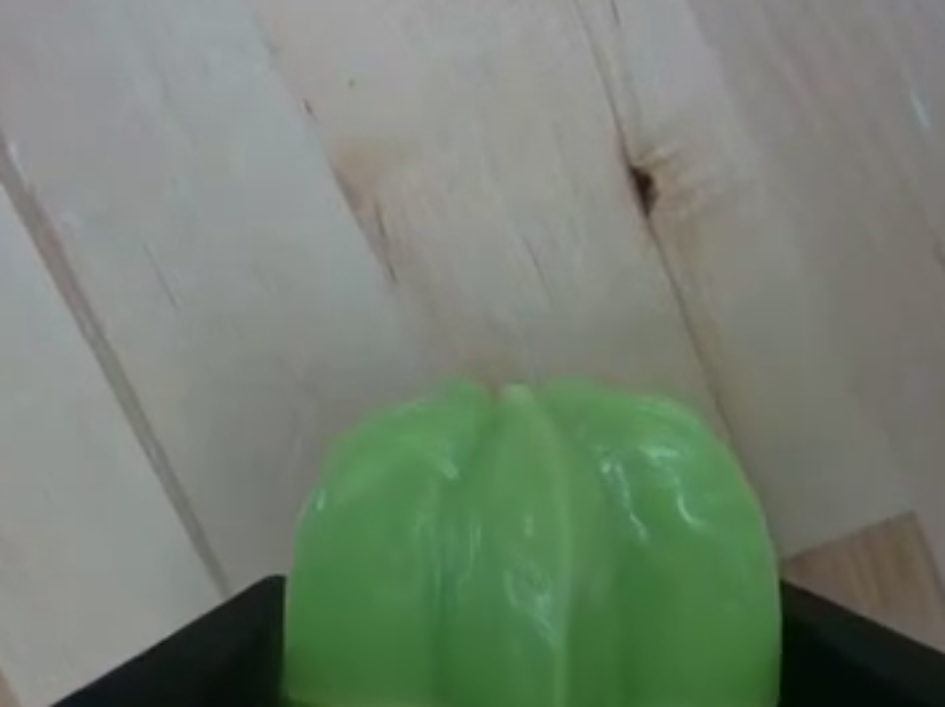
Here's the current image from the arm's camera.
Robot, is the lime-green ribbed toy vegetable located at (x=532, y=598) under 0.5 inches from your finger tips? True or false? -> false
